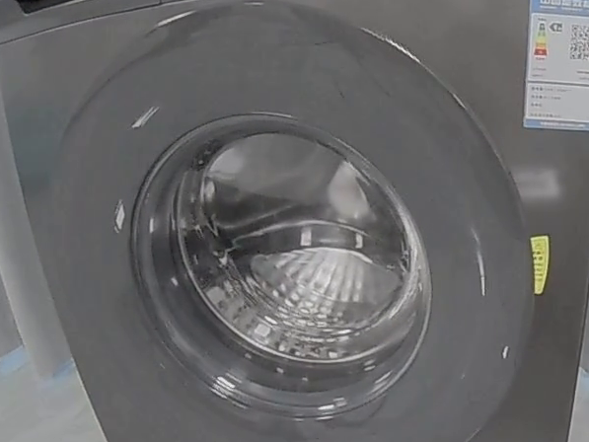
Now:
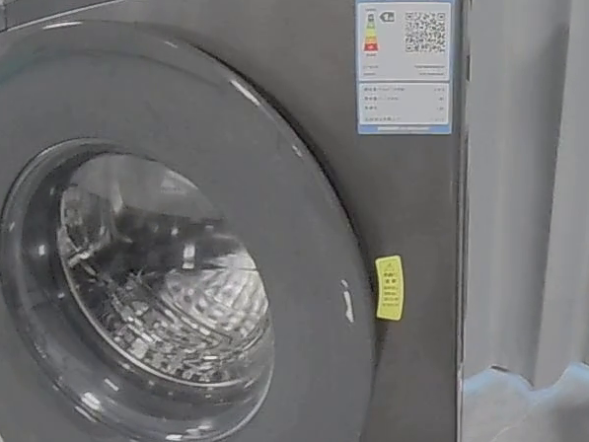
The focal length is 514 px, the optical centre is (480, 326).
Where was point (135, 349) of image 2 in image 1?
[255, 327]
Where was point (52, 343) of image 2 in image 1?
[171, 319]
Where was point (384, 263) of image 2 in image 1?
[536, 243]
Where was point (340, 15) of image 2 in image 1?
[515, 22]
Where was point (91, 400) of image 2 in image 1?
[213, 373]
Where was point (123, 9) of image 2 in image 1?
out of view
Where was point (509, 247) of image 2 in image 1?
hidden
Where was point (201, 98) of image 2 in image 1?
[392, 85]
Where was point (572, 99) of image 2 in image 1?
out of view
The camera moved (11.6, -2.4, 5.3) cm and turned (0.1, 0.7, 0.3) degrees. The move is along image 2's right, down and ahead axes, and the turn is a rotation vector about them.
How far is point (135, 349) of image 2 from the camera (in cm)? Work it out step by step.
Same point in image 1: (255, 327)
Lens distortion: too large to triangulate
Depth by eye ≈ 53.0 cm
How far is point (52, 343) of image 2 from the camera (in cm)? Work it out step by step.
Same point in image 1: (171, 319)
Lens distortion: too large to triangulate
Depth by eye ≈ 45.1 cm
